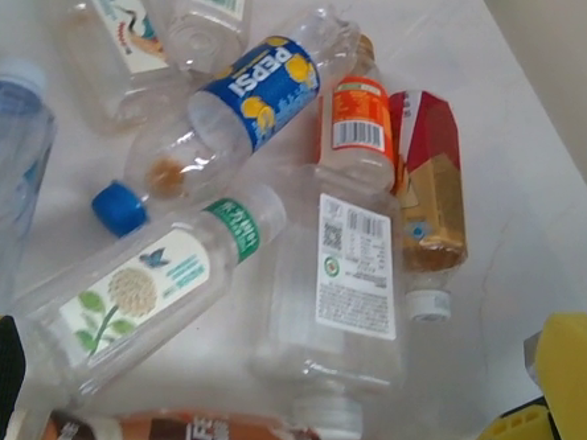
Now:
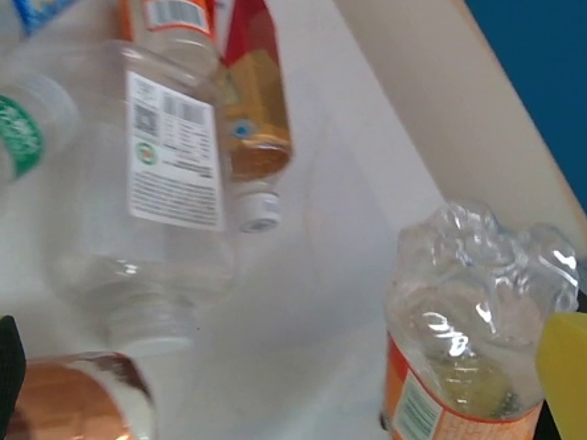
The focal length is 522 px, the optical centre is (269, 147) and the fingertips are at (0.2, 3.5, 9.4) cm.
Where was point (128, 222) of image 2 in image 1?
[315, 328]
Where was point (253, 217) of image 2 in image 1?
[423, 311]
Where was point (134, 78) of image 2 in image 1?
[325, 199]
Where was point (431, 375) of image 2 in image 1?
out of view
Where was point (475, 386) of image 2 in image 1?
out of view
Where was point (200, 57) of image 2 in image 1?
[378, 175]
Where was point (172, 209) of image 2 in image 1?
[350, 317]
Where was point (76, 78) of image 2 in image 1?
[283, 185]
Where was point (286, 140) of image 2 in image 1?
[459, 242]
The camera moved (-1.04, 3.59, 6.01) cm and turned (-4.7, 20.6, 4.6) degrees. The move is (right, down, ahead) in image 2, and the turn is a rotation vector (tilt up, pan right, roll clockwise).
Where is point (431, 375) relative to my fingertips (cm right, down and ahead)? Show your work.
Same point in image 1: out of view, so can't triangulate
Estimated depth ≈ 16.4 cm
Right of the camera ≈ 5.2 cm
Down from the camera ≈ 7.3 cm
From the fingertips = (right, down, depth) - fingertips = (5.2, 7.3, 16.4) - (0.2, 3.5, 9.4) = (5.0, 3.8, 7.0) cm
Between the fingers? no
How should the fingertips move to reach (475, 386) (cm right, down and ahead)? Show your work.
Same point in image 1: out of view, so can't triangulate
Estimated depth ≈ 15.9 cm
Right of the camera ≈ 6.4 cm
Down from the camera ≈ 7.4 cm
From the fingertips = (right, down, depth) - fingertips = (6.4, 7.4, 15.9) - (0.2, 3.5, 9.4) = (6.2, 3.9, 6.5) cm
Between the fingers? no
